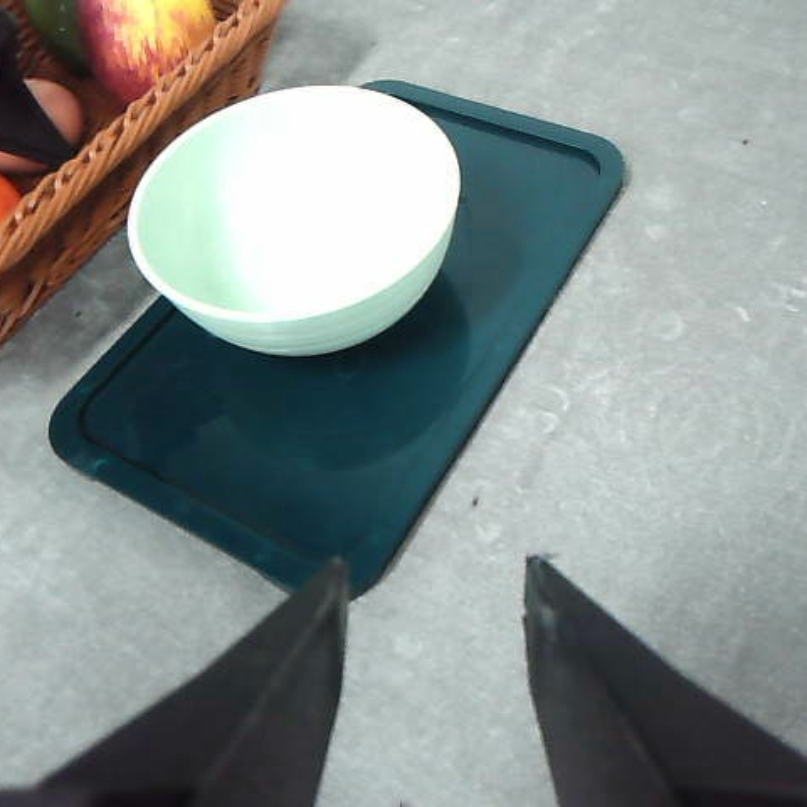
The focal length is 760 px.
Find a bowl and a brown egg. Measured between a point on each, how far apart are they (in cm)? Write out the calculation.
Bowl: pixel (290, 222), depth ≈ 35.8 cm
Brown egg: pixel (54, 96), depth ≈ 38.9 cm
Offset in the image plane ≈ 14.4 cm
Depth offset = 38.9 - 35.8 = 3.1 cm
Straight-line distance = √(offset in the image plane² + depth offset²) = √(14.4² + 3.1²) = 14.7 cm
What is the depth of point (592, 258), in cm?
35.4
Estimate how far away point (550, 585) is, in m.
0.113
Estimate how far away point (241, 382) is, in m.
0.329
